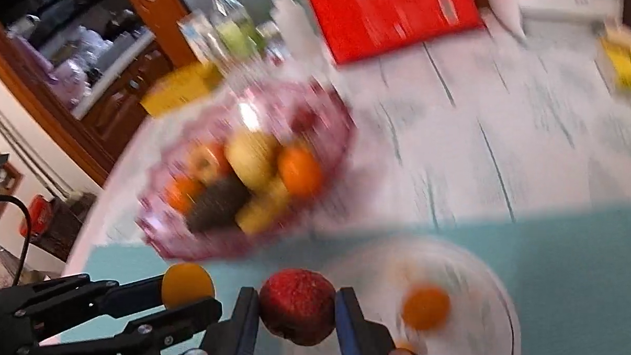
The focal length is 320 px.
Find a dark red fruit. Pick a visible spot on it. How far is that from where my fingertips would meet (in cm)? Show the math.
Where the fingertips would meet: pixel (299, 300), depth ≈ 12.9 cm
Dark red fruit: pixel (298, 307), depth ≈ 11.6 cm
Ahead = object depth − fingertip depth = 11.6 − 12.9 = -1.3 cm
Right of the fingertips ≈ 0.0 cm
Down from the fingertips ≈ -0.1 cm
Distance = √(ahead² + right² + down²) = √((-1.3)² + 0.0² + (-0.1)²) = 1.3 cm
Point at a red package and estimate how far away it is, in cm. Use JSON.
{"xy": [395, 4], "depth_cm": 41.6}
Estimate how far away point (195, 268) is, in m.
0.18
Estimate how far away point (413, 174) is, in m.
0.33
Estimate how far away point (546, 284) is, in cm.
21.1
